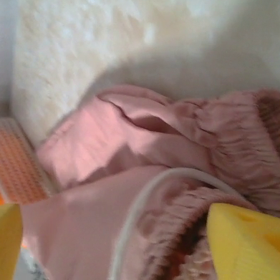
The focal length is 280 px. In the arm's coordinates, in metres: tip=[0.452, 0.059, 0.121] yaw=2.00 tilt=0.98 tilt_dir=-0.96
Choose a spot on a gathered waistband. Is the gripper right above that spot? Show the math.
Gathered waistband: pixel (242, 144)
Going straight down, the gripper lands at: (263, 126)
Gap right in the image ≈ -0.005 m
Gap up in the image ≈ -0.014 m
Image right, in the arm's axes = (cos(yaw), sin(yaw)) = (cos(2.00), sin(2.00)) = (-0.416, 0.909)
Image up, in the arm's axes = (-sin(yaw), cos(yaw)) = (-0.909, -0.416)
Move = gap right * image right + gap up * image up = -0.005 * (-0.416, 0.909) + (-0.014) * (-0.909, -0.416) = (0.015, 0.001) m
New position = tip + move = (0.452, 0.059) + (0.015, 0.001) = (0.467, 0.060) m
Length of the move = sqrt(0.015^2 + 0.001^2) = 0.015 m
Lined up (within 0.02 m)? 0.015 < 0.02, so yes
